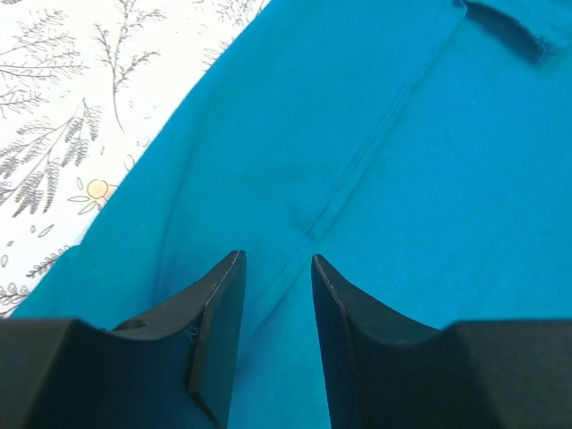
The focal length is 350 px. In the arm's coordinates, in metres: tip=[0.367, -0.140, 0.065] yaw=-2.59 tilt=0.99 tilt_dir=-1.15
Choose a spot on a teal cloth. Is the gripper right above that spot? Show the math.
Teal cloth: at (388, 138)
Spot straight below the gripper: (259, 258)
Offset right in the picture ≈ 0.080 m
Offset up in the picture ≈ 0.074 m
Picture right, in the arm's axes = (cos(yaw), sin(yaw)) = (cos(-2.59), sin(-2.59)) = (-0.852, -0.524)
Picture up, in the arm's axes = (-sin(yaw), cos(yaw)) = (0.524, -0.852)
Move = offset right * picture right + offset up * picture up = 0.080 * (-0.852, -0.524) + 0.074 * (0.524, -0.852) = (-0.029, -0.105) m
Goal = tip + move = (0.367, -0.140) + (-0.029, -0.105) = (0.338, -0.245) m
Length of the move = sqrt((-0.029)^2 + (-0.105)^2) = 0.109 m
Lined up (within 0.02 m)? 0.109 >= 0.02, so no
